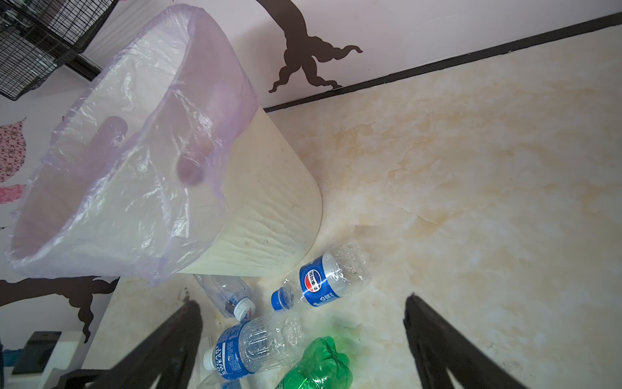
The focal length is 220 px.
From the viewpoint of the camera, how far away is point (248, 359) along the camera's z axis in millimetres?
299

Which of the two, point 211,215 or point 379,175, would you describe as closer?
point 211,215

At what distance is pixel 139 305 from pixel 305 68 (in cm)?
67.3

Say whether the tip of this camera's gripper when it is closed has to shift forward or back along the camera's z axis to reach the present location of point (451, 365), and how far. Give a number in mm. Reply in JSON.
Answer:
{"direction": "back", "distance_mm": 28}

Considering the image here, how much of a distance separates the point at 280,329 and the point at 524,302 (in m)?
0.295

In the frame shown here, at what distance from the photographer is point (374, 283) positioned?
312 millimetres

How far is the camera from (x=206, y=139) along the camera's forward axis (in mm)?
161

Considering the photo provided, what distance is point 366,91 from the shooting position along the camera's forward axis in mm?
459

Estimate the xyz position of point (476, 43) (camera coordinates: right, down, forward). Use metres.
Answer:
(0.312, -0.236, 0.389)

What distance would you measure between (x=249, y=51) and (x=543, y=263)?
59.6 cm

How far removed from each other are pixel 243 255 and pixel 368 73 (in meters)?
0.436

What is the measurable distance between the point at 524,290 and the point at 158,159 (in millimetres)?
373

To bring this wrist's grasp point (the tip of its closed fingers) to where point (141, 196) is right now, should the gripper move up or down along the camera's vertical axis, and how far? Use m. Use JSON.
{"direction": "up", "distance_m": 0.043}

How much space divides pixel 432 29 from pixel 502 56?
0.391 ft

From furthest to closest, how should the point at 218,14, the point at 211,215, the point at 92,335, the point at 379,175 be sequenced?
1. the point at 92,335
2. the point at 218,14
3. the point at 379,175
4. the point at 211,215

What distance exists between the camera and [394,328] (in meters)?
0.281

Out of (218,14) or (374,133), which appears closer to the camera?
(374,133)

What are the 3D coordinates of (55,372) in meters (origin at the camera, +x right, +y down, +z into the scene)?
(-0.279, 0.200, 0.247)

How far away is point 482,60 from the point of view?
0.365 m

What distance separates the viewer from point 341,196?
39.0 centimetres

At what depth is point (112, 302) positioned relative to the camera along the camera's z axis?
0.597m

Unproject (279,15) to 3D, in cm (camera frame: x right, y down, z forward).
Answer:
(-4.5, -31.1, 42.8)

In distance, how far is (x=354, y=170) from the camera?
0.399 m

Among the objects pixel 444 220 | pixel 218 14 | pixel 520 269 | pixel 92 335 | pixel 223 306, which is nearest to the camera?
pixel 520 269

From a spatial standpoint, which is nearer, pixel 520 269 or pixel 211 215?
pixel 211 215

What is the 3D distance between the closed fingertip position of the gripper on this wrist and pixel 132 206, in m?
0.127

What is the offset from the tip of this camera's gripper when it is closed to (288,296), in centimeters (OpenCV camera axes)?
(-2.1, 11.2, 24.5)
